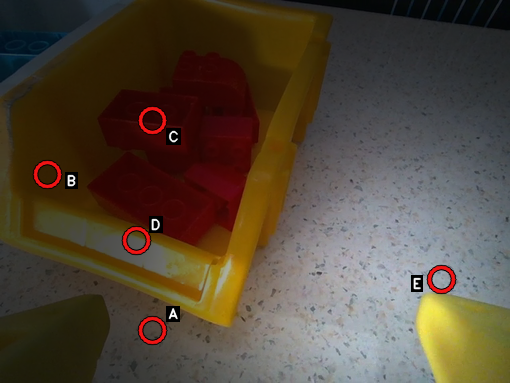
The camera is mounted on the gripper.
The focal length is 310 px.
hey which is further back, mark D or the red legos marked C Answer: the red legos marked C
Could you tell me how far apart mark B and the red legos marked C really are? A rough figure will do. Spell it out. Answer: fifty-nine millimetres
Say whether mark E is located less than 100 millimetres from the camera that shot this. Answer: no
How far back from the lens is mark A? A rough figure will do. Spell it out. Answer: one hundred fifty-two millimetres
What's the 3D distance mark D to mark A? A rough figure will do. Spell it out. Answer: fifty-one millimetres
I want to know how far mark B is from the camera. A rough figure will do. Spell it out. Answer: one hundred fifty-one millimetres
